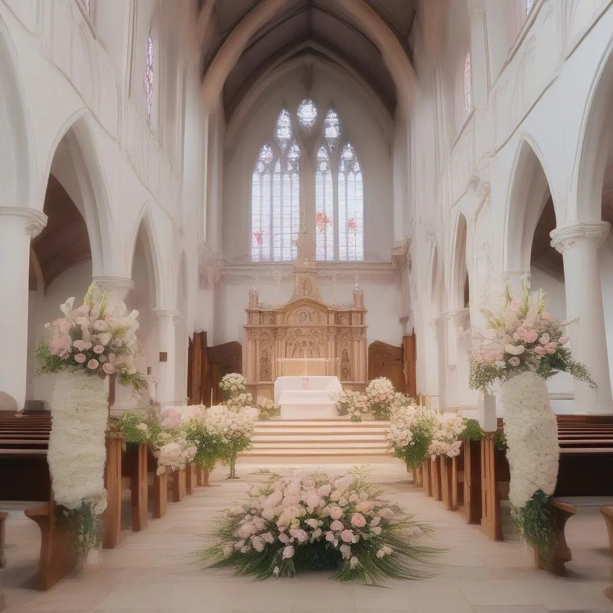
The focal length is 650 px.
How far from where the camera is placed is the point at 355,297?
1958 centimetres

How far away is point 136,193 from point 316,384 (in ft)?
20.2

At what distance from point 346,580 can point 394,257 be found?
18.4m

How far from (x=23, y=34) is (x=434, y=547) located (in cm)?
690

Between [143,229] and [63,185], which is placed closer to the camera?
[63,185]

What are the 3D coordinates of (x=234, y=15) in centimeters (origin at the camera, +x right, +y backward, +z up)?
(-218, -1984, 888)

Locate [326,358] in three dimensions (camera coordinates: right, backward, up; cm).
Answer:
(56, -1825, -147)

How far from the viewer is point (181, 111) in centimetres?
1622

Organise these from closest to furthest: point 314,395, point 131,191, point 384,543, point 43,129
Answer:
point 384,543, point 43,129, point 131,191, point 314,395

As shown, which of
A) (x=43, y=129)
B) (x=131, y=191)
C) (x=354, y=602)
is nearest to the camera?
(x=354, y=602)

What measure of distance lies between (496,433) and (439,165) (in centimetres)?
1203

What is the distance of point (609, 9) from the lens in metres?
7.20

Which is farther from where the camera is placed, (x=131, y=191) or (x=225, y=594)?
(x=131, y=191)

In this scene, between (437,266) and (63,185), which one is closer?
(63,185)

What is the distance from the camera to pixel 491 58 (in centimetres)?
1177

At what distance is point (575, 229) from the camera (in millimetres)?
8266

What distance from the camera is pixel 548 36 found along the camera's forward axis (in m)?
9.20

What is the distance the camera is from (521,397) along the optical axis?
464cm

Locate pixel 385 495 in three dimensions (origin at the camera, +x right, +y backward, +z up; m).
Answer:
(0.91, -7.53, -2.19)

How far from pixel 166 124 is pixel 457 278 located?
25.0 ft

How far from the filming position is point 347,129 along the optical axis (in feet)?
78.2

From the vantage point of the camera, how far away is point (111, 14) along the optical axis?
11.0 meters

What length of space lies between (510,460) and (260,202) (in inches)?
774
